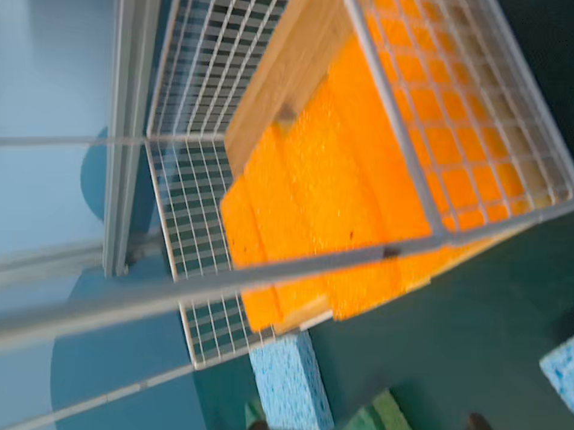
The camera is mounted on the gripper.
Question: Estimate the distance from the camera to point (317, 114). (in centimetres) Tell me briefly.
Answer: Looking through the camera, point (317, 114) is about 22.5 cm away.

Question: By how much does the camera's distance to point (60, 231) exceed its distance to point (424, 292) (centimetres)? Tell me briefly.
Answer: The extra depth of point (60, 231) over point (424, 292) is 55.0 cm.

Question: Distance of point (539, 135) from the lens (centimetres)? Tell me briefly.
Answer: The camera's distance to point (539, 135) comes out to 13.9 cm.

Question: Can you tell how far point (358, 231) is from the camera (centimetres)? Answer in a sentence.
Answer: Relative to the camera, point (358, 231) sits at a depth of 20.9 cm.

